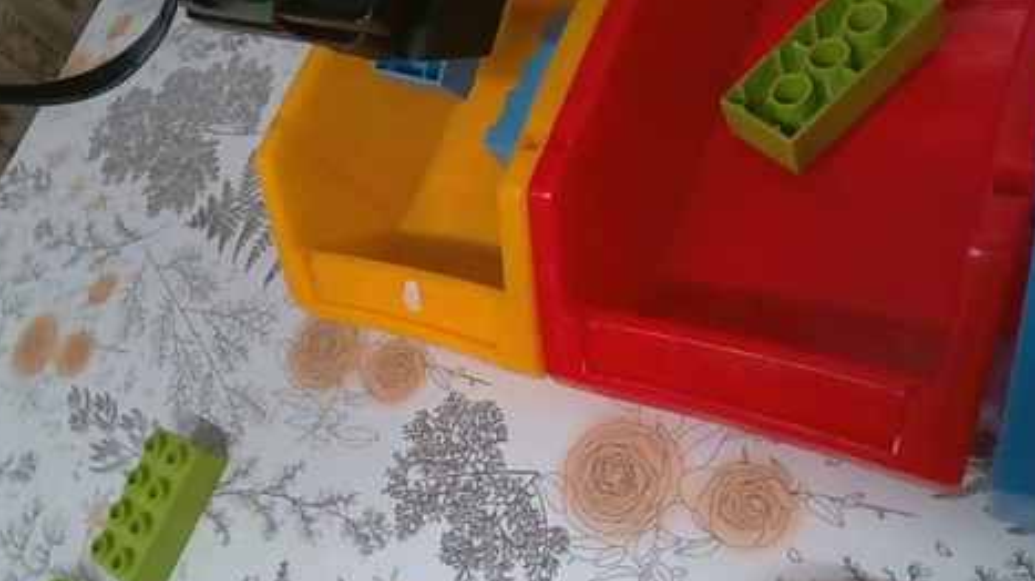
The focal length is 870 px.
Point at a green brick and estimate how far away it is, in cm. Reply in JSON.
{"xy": [876, 25], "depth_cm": 27.8}
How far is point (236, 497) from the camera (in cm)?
36.9
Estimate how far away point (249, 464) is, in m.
0.373
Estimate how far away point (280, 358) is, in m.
0.388
